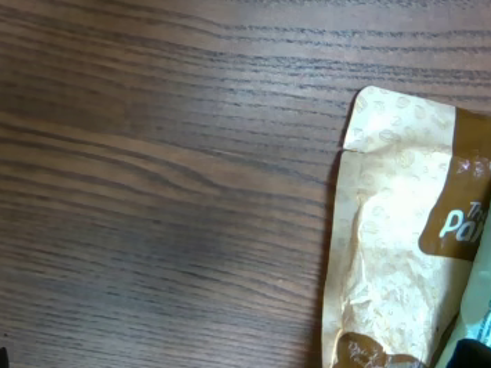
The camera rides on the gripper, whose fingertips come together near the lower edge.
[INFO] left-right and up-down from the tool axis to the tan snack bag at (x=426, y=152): right 0.09 metres, up 0.01 metres
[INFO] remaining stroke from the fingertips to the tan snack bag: 0.11 metres
